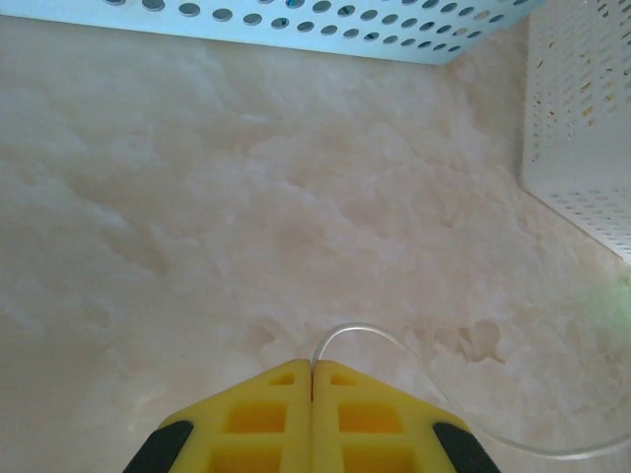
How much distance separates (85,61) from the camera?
16.3 centimetres

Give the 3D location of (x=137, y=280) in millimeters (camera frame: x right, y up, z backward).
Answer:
(-68, -16, -154)

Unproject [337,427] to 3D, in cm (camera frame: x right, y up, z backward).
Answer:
(0.5, -3.1, -6.4)

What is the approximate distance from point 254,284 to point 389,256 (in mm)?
84

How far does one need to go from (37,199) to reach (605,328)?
0.40 meters

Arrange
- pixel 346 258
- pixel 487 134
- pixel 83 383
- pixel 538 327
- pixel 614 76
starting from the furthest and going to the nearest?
1. pixel 487 134
2. pixel 538 327
3. pixel 614 76
4. pixel 346 258
5. pixel 83 383

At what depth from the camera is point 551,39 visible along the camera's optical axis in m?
0.31

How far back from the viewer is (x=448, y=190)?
260 mm

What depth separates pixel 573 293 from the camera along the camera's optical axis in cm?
30.7

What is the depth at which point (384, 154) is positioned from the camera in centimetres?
23.7

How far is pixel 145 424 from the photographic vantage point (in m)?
0.14

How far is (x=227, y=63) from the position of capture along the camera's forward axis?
0.647 ft

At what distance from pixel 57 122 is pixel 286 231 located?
0.11 m

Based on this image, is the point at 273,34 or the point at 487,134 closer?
the point at 273,34

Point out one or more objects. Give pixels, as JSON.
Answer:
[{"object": "whitish cable", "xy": [380, 333]}]

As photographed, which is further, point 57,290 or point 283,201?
point 283,201

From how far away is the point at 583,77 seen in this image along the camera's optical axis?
26.2 centimetres

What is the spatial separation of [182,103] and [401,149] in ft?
0.44
